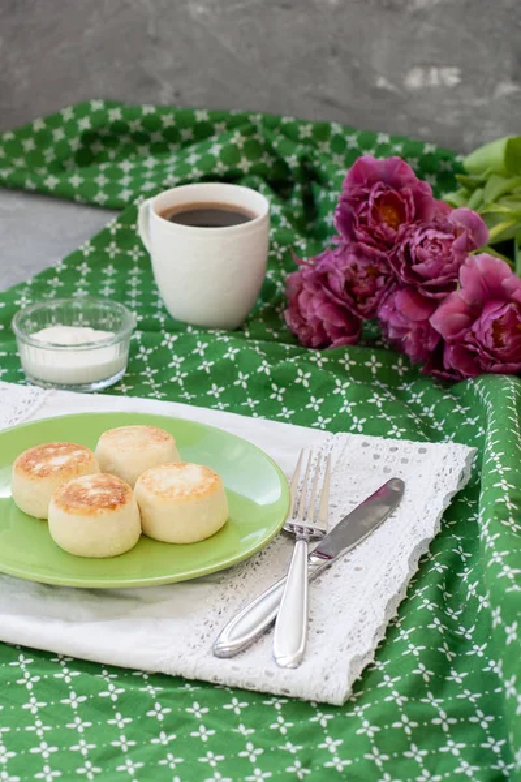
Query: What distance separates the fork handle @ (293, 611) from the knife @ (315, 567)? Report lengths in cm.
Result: 6.4 centimetres
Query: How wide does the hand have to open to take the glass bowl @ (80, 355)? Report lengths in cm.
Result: 8.8 centimetres
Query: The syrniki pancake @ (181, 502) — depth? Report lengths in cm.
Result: 101.4 centimetres
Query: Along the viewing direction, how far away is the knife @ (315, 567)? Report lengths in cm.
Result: 103.9 centimetres
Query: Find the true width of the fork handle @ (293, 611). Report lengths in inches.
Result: 0.6 inches
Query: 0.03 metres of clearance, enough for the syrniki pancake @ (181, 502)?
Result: no
